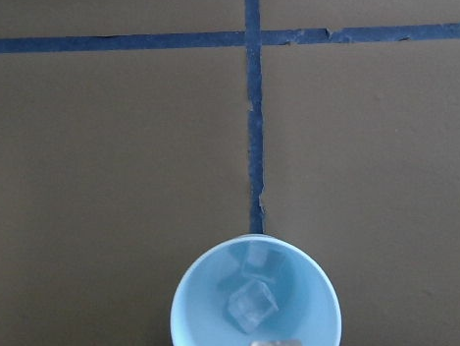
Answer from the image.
Let me know the depth of the ice seen at [252, 304]. Use centimetres. No need to be exact.

28 centimeters or so.

Tell me how wide the ice seen at [252, 304] is. Use centimetres. No need to be exact.

That'd be about 3 centimeters.

